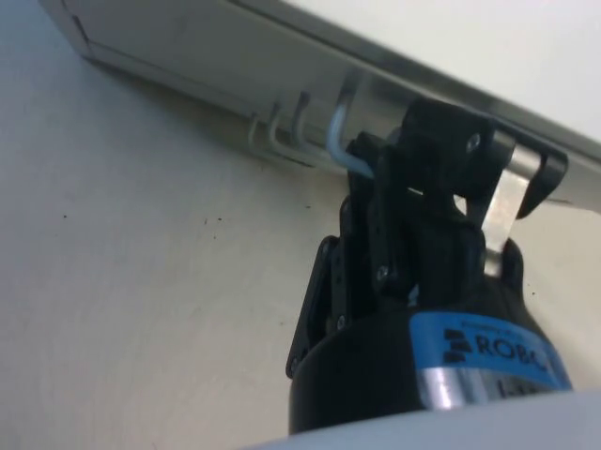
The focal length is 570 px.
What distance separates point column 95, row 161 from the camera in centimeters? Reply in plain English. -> Relative to the camera, point column 95, row 161 sits at a depth of 48.3 centimeters.
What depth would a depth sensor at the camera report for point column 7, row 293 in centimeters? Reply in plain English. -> The depth of point column 7, row 293 is 48.1 centimeters.
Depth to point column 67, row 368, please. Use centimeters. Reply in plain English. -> In this image, the depth of point column 67, row 368 is roughly 50.0 centimeters.
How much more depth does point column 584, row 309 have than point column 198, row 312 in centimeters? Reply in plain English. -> From the camera, point column 584, row 309 is more distant than point column 198, row 312 by 9.7 centimeters.
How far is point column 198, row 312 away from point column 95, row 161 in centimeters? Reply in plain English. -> The estimated distance from point column 95, row 161 to point column 198, row 312 is 15.9 centimeters.
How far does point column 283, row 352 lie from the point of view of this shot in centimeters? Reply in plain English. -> The distance between the lens and point column 283, row 352 is 54.3 centimeters.
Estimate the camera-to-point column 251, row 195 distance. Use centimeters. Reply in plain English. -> The camera is separated from point column 251, row 195 by 51.7 centimeters.
